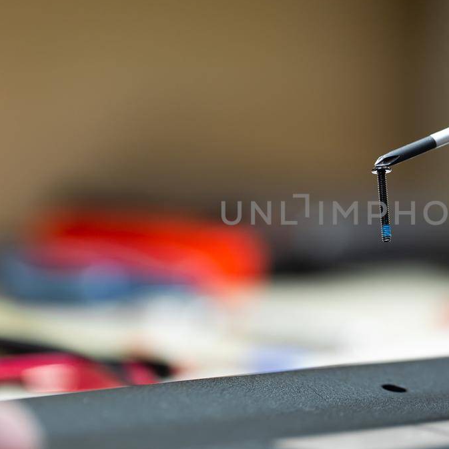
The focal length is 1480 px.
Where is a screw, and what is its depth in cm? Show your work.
Location: (383, 203)
Edge pixels: (381, 168), (386, 241)
Apparent span = sqrt((386 - 381)^2 + (241 - 168)^2) = 73 px
Actual span ≈ 1.3 cm
Distance = focal length * actual span / apparent span = 1480 * 1.3 / 73 = 26.4 cm
